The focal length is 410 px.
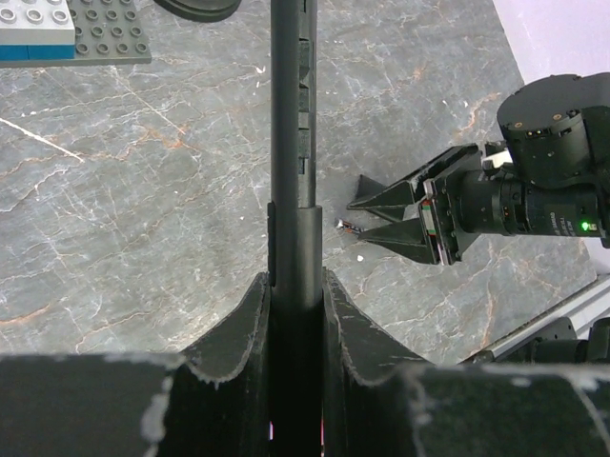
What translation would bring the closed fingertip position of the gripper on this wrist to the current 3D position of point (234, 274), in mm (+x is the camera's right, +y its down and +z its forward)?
(-60, 21, 216)

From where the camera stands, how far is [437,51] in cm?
60.2

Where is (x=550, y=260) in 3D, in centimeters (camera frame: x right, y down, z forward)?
(37.1, 4.8, 61.8)

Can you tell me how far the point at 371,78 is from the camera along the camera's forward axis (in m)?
0.515

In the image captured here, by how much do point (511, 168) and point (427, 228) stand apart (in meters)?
0.081

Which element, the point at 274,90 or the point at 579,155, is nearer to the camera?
the point at 274,90

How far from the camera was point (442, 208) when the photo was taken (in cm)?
34.4

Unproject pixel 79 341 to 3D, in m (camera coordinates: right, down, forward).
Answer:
(-0.164, 0.082, 0.295)

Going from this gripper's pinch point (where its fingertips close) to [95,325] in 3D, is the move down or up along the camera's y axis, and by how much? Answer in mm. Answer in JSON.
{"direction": "down", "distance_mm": 52}

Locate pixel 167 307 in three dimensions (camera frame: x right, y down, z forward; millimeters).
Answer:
(-111, 64, 331)

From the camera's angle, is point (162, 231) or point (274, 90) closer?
point (274, 90)

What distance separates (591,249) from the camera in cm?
69.8

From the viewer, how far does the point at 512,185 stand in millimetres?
318

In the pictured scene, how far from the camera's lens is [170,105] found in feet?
1.224

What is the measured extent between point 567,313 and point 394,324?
336mm

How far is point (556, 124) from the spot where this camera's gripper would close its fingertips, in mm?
197

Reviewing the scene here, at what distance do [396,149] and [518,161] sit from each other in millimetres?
236

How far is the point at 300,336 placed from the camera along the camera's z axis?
10.2 cm

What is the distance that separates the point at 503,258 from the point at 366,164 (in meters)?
0.247

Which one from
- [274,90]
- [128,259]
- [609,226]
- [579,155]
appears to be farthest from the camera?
[128,259]

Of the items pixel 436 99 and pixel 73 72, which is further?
pixel 436 99

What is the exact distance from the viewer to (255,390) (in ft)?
0.249

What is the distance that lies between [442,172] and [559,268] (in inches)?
15.87

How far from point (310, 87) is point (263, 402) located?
0.074 metres

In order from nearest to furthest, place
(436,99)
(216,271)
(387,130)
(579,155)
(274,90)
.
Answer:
(274,90) → (579,155) → (216,271) → (387,130) → (436,99)

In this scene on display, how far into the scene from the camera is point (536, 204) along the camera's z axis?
304 mm

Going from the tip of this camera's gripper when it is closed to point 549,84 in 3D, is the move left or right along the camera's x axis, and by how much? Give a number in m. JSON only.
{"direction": "right", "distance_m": 0.162}
